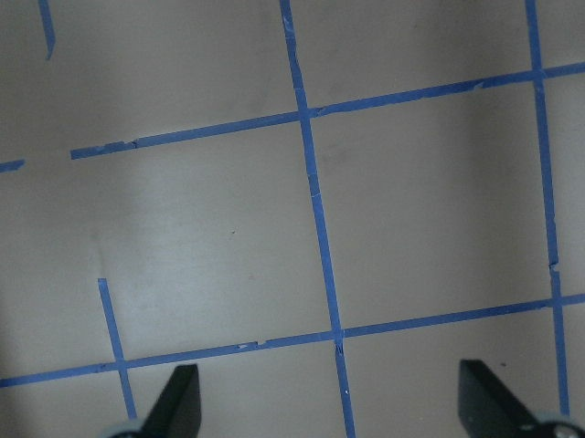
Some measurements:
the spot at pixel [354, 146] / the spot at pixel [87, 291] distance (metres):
0.33
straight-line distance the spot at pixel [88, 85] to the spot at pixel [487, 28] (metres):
0.41
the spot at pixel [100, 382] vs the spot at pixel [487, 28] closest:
spot at pixel [487, 28]
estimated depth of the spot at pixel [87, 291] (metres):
0.47
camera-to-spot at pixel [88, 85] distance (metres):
0.44
